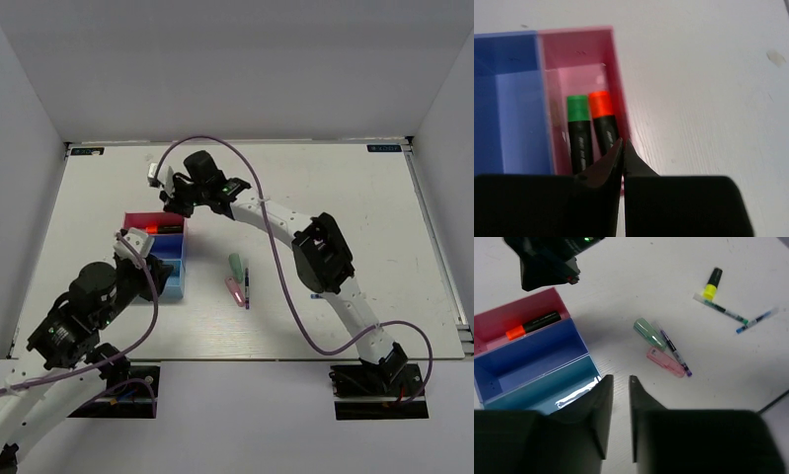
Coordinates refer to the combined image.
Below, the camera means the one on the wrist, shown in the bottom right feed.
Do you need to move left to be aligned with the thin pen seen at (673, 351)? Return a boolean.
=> False
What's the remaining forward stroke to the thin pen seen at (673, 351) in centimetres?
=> Along where the gripper points, the separation between its tips and the thin pen seen at (673, 351) is 18.2 cm.
